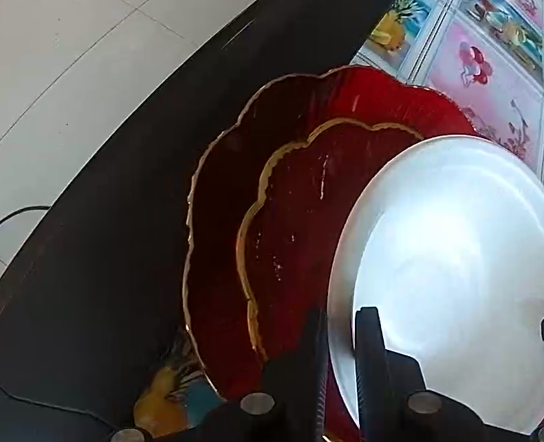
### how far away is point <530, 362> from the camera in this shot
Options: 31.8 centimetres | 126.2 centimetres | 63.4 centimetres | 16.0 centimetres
16.0 centimetres

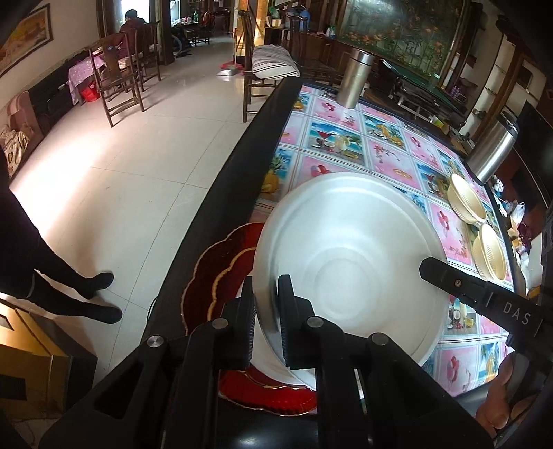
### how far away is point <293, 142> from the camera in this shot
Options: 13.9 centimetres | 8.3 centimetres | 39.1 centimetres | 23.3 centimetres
39.1 centimetres

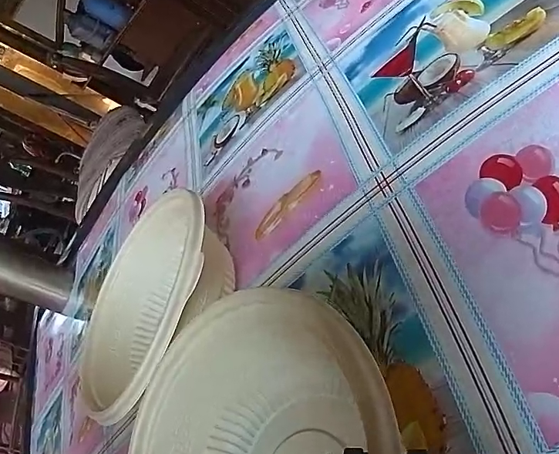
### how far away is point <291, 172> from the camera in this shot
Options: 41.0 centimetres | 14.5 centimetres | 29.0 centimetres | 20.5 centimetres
29.0 centimetres

